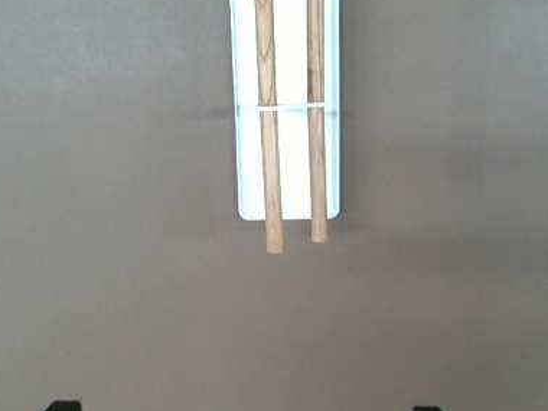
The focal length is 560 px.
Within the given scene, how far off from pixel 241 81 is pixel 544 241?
36.6 cm

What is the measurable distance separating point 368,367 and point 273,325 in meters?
0.120

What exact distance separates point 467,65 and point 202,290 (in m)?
0.366

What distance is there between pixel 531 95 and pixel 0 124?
0.549 m

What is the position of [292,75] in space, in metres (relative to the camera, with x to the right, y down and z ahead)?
(0.018, -0.128, 0.559)

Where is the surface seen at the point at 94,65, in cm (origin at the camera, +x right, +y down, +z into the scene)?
(-18.2, -14.1, 57.4)

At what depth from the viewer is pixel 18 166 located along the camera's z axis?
595 millimetres

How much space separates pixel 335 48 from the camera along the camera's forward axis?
55.7cm

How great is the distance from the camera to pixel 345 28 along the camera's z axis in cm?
56.1

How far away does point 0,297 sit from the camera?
62.5 centimetres

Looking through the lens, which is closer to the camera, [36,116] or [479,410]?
[36,116]

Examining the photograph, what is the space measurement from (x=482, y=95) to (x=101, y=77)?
38.9 cm

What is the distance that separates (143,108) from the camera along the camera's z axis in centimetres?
58.1

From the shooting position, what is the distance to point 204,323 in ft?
2.054

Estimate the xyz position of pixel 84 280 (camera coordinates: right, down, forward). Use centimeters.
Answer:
(-21.0, 8.3, 61.9)

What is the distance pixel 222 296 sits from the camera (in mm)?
619

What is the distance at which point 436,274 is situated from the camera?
60.9 cm

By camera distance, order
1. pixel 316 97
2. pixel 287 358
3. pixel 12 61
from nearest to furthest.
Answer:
pixel 316 97 → pixel 12 61 → pixel 287 358

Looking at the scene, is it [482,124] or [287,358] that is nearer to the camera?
[482,124]

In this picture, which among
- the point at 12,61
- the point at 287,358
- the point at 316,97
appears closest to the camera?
the point at 316,97

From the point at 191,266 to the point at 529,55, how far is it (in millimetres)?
414

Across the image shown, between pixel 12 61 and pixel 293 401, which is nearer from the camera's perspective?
pixel 12 61

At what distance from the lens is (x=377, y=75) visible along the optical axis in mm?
569
